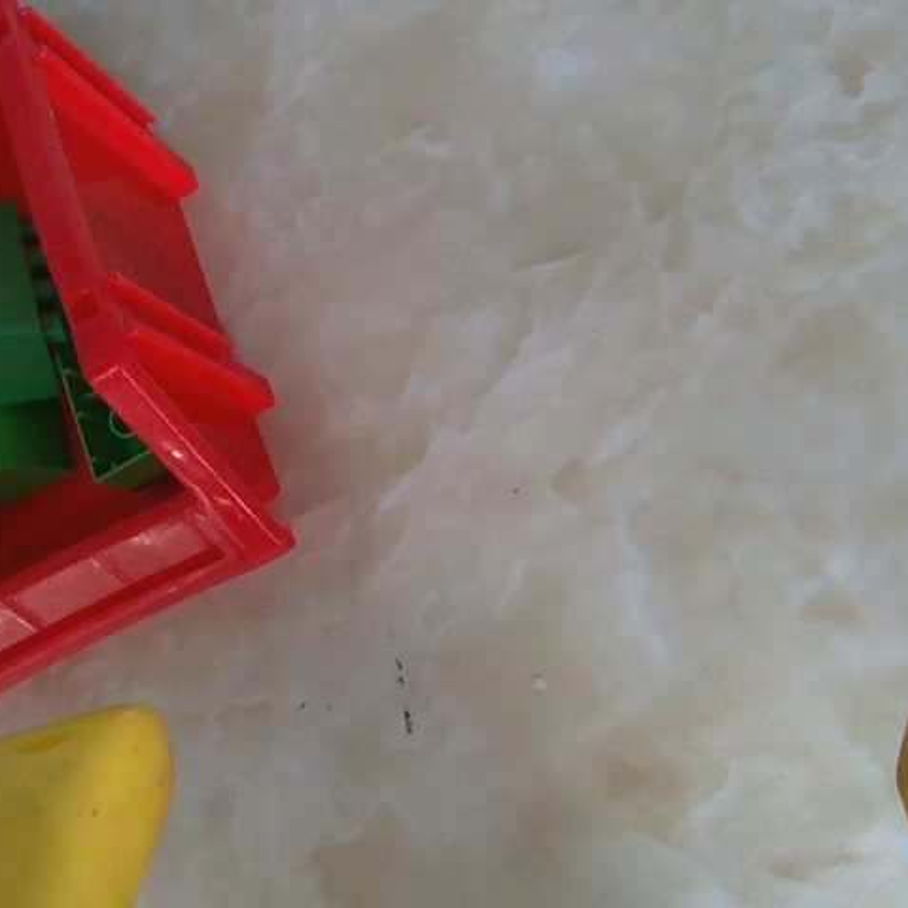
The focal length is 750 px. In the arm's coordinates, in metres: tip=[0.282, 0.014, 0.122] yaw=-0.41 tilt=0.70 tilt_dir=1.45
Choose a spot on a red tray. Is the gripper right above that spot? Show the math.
Red tray: pixel (42, 576)
Where the gripper would land: (633, 680)
Gap right in the picture: about -0.149 m
Gap up in the picture: about 0.028 m
Picture right, in the arm's axes = (cos(yaw), sin(yaw)) = (cos(-0.41), sin(-0.41)) = (0.917, -0.399)
Picture up, in the arm's axes = (-sin(yaw), cos(yaw)) = (0.399, 0.917)
Move = gap right * picture right + gap up * picture up = -0.149 * (0.917, -0.399) + 0.028 * (0.399, 0.917) = (-0.125, 0.085) m
Target = tip + move = (0.282, 0.014) + (-0.125, 0.085) = (0.157, 0.099) m
Distance to move = sqrt((-0.125)^2 + 0.085^2) = 0.151 m
Lined up (within 0.02 m)? 0.151 >= 0.02, so no
